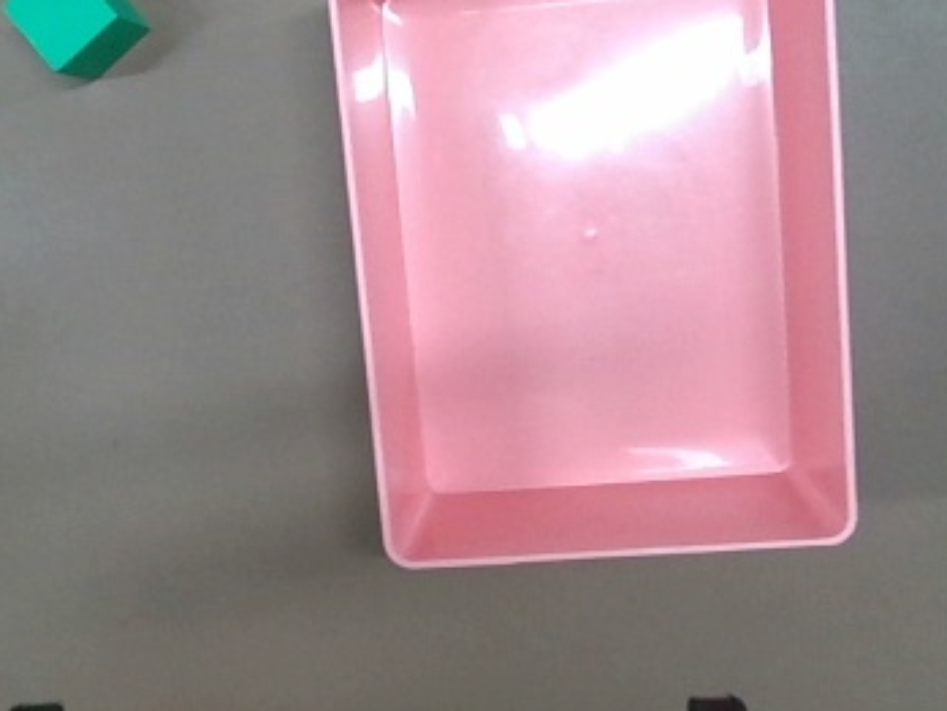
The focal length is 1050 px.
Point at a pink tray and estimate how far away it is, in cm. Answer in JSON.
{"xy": [590, 112], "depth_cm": 60.8}
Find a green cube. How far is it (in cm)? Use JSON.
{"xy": [71, 9], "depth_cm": 57.8}
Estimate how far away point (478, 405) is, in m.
0.643
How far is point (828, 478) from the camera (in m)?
0.556
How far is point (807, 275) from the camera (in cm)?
56.7
